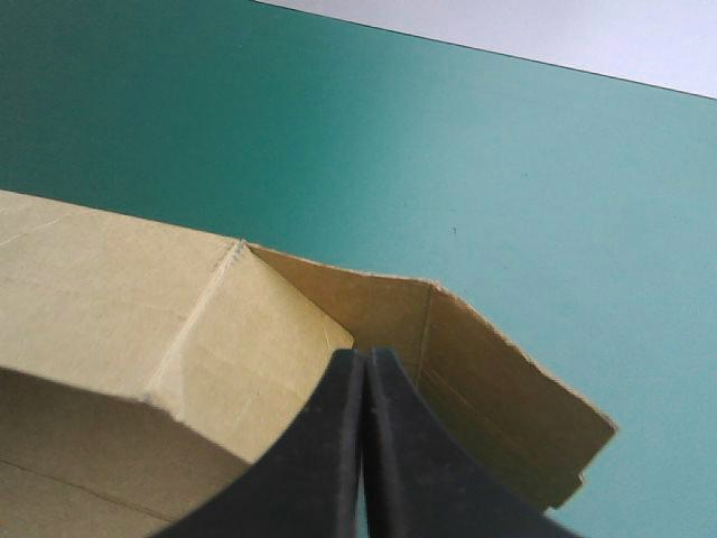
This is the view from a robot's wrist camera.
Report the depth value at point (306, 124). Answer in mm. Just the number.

545

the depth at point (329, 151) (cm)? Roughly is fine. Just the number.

53

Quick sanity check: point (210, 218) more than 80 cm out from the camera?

No.

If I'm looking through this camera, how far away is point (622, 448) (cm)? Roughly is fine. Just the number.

40

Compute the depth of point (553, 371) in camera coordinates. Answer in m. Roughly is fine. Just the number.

0.43

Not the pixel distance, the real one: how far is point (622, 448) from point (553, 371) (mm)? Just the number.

68

